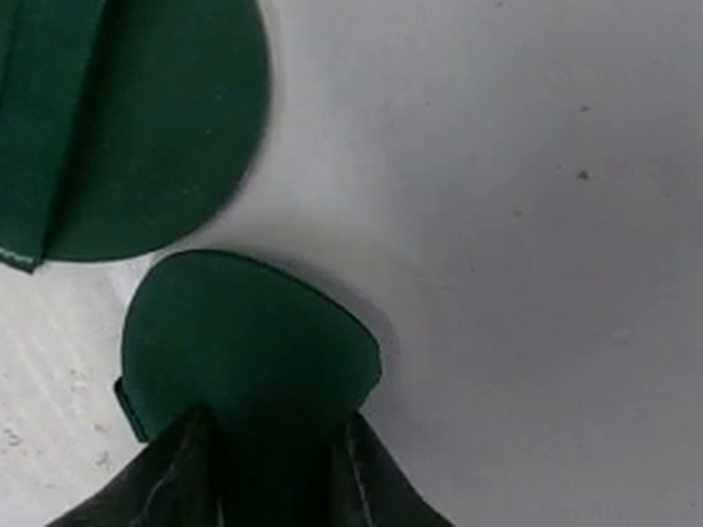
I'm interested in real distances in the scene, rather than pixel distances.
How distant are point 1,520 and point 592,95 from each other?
0.114 metres

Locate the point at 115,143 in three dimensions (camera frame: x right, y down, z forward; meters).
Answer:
(-0.030, -0.015, 0.127)

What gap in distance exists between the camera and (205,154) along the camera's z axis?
0.417 ft

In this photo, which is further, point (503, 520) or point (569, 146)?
point (503, 520)

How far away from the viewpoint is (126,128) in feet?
0.413

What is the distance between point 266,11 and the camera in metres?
0.121

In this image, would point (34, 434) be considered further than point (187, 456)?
Yes

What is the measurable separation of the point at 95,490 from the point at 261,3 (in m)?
0.060

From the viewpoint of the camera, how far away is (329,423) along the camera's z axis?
139 mm

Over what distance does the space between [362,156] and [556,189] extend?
0.025 m

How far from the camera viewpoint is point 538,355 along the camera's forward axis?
0.140 meters

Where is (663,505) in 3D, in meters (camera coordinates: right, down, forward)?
(0.047, 0.036, 0.150)

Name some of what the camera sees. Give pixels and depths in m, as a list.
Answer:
- strap (54,47): 0.119 m

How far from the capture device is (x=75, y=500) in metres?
0.102

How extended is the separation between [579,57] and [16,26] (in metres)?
0.067

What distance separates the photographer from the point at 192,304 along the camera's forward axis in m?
0.135

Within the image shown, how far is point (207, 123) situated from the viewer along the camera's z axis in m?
0.125

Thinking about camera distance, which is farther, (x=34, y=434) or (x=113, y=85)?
(x=34, y=434)
